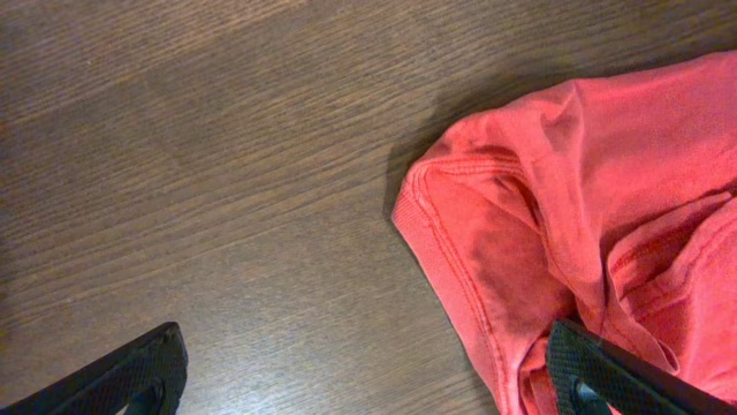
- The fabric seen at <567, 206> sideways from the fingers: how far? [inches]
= 4.0 right
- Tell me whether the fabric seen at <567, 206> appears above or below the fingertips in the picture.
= above
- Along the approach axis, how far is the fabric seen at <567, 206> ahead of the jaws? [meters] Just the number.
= 0.101
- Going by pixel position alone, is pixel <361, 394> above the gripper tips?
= no
